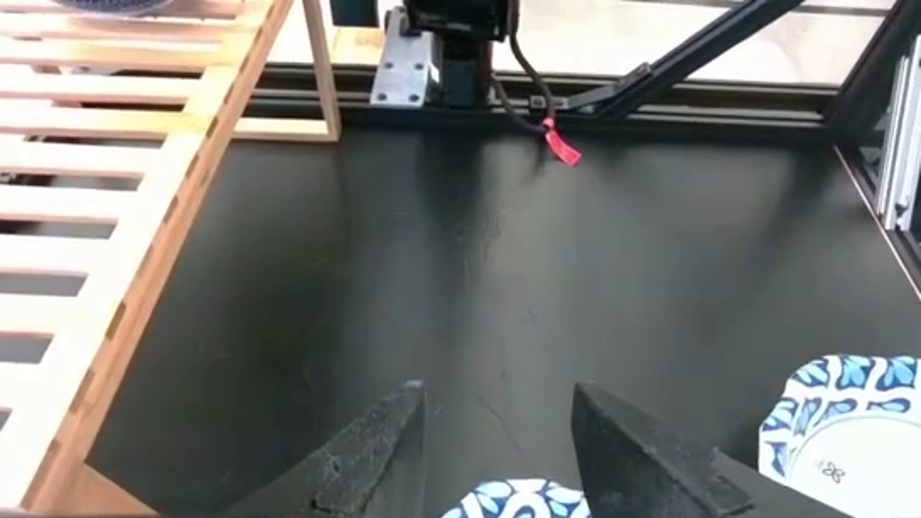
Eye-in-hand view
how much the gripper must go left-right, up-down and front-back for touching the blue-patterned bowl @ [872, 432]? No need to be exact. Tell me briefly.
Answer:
Approximately 25 centimetres right, 13 centimetres down and 19 centimetres forward.
